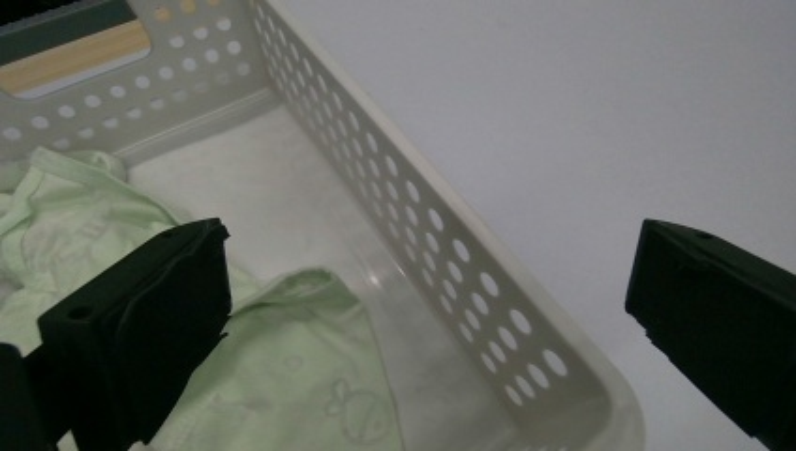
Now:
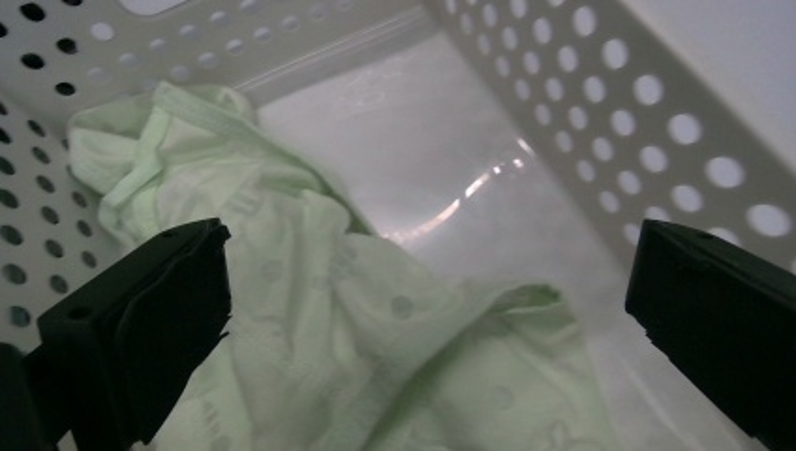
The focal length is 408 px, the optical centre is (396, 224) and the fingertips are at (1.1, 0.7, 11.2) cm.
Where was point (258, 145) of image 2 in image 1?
[119, 192]
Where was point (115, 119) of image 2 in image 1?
out of view
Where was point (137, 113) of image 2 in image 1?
[19, 175]
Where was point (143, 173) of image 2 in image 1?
[14, 218]
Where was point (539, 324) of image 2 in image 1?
[332, 307]
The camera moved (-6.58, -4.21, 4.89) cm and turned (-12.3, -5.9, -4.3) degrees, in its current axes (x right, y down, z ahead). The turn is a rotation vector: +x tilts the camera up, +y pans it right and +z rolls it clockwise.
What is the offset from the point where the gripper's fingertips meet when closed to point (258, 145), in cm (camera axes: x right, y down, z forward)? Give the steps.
In image 1: (119, 192)
Lens distortion: small
With the camera's turn undone = (119, 192) rotated by (12.3, 5.9, 4.3) degrees = (172, 87)
Parallax in x = 172 - 258 = -86 px
Pixels from centre = 172 - 396 = -224 px
Depth = (focal length * move right - pixels from centre * move ahead) / parallax = (408 * (-6.58) - (-224) * 4.89) / (-86) = (-2684.64 - (-1095.36)) / (-86) = -1589.28 / (-86) = 18.5 cm
Right of the camera = (x - centre x) * depth / focal length = (258 - 396) * 18.5 / 408 = -6.3 cm
Down from the camera = (y - centre y) * depth / focal length = (145 - 224) * 18.5 / 408 = -3.6 cm
Offset = (right, down, depth) - fingertips = (-6.3, -3.6, 18.5) - (1.1, 0.7, 11.2) = (-7.4, -4.3, 7.3) cm
Would the fingertips close on that exact spot? no
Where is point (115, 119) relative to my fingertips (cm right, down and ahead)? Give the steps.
In image 1: out of view, so can't triangulate
Depth: about 19.4 cm
Right of the camera: about -13.5 cm
Down from the camera: about -5.1 cm
Offset = (right, down, depth) - fingertips = (-13.5, -5.1, 19.4) - (1.1, 0.7, 11.2) = (-14.6, -5.8, 8.2) cm
Would the fingertips close on that exact spot? no
